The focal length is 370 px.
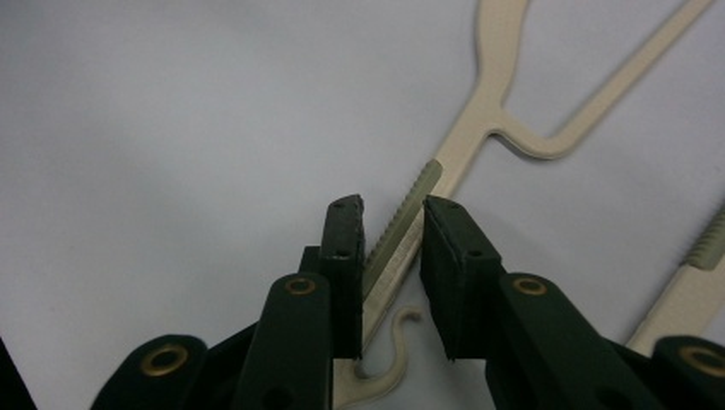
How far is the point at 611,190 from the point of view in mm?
114

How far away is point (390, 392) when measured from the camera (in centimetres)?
9.6

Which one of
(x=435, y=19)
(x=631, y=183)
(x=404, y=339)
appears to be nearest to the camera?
(x=404, y=339)

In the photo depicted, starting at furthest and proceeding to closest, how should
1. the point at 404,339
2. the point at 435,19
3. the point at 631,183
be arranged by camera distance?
the point at 435,19, the point at 631,183, the point at 404,339

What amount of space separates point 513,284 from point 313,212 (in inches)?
2.59

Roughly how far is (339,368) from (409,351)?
20mm

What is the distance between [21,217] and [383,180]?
0.118m

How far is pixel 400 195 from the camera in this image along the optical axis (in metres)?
0.113

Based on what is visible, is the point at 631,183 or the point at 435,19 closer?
the point at 631,183

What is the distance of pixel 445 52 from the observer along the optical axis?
13.3 centimetres

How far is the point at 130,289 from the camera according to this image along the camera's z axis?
111mm

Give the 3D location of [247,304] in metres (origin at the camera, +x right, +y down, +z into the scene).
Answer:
(-0.033, 0.029, 0.107)

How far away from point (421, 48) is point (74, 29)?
136 millimetres

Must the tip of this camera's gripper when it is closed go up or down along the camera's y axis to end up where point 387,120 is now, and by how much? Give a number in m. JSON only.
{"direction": "up", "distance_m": 0.035}

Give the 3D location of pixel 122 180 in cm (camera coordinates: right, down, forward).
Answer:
(-8.0, -0.8, 12.3)

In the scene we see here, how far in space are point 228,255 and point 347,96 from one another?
6.6cm

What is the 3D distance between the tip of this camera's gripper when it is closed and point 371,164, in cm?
2.2

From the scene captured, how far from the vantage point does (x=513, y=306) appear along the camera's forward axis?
0.062m

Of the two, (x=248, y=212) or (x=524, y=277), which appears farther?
(x=248, y=212)

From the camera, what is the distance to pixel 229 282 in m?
0.110

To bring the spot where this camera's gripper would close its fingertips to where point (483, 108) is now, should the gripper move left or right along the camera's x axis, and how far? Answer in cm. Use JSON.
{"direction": "right", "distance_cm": 3.1}

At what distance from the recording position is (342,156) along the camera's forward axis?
0.122 meters

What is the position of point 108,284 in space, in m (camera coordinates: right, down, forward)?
(-0.077, 0.024, 0.112)

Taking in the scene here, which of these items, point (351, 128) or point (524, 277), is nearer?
point (524, 277)

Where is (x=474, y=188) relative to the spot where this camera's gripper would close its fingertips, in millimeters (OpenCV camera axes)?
(26, -12, 4)

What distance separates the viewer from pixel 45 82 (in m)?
0.137
